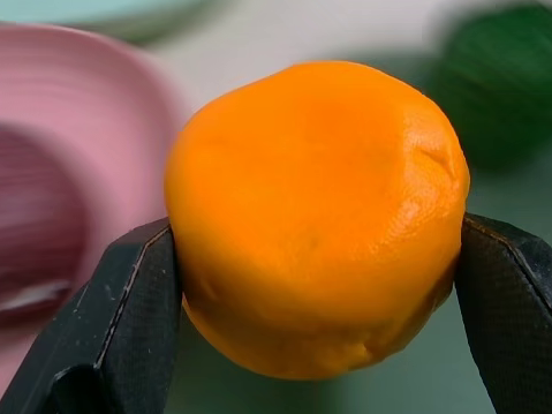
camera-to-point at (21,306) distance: 13 centimeters
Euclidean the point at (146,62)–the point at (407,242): 15 centimeters
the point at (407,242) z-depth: 8 centimeters
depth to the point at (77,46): 20 centimeters
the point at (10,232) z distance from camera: 12 centimeters
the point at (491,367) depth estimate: 8 centimeters
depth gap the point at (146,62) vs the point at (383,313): 11 centimeters
